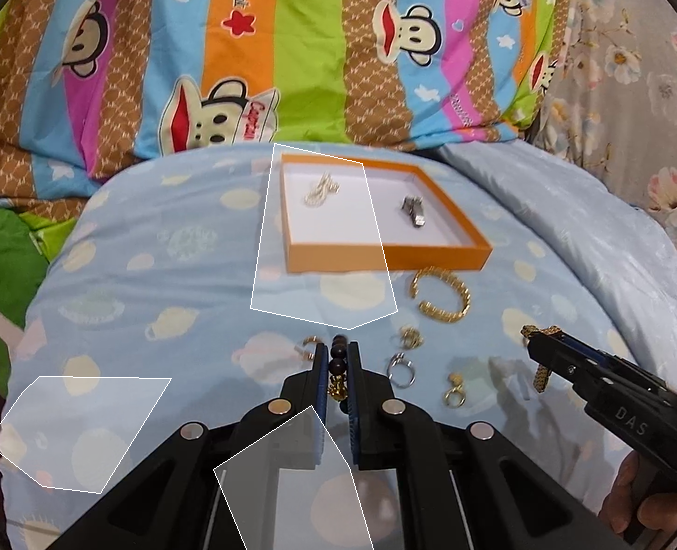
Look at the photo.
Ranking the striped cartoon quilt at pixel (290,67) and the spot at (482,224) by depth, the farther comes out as the striped cartoon quilt at pixel (290,67).
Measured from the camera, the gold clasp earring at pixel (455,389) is 18.0 cm away.
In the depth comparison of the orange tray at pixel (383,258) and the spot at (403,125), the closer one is the orange tray at pixel (383,258).
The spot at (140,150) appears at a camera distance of 37.2 cm.
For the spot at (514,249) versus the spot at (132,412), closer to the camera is the spot at (132,412).
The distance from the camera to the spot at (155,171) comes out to 34.8 cm.
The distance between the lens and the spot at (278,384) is 17.0 cm.
